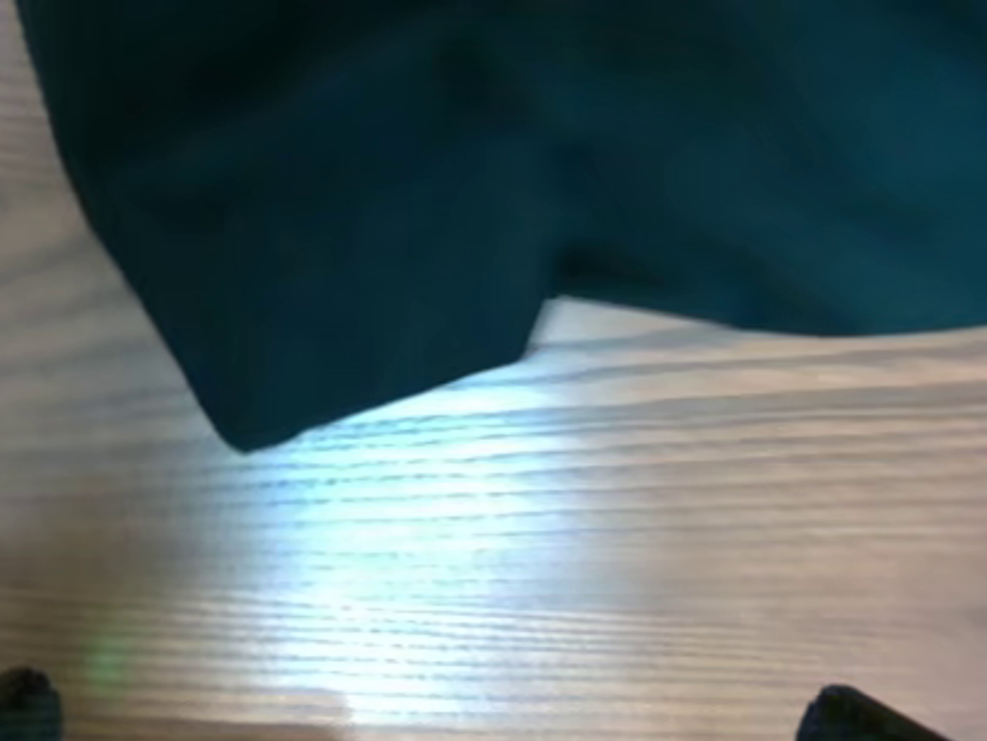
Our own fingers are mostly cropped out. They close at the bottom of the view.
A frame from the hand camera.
Input: In the image from the wrist camera, what shift lines the gripper up on the black garment at column 370, row 170?
Output: 1.3 centimeters to the left and 5.0 centimeters up, then it's aligned.
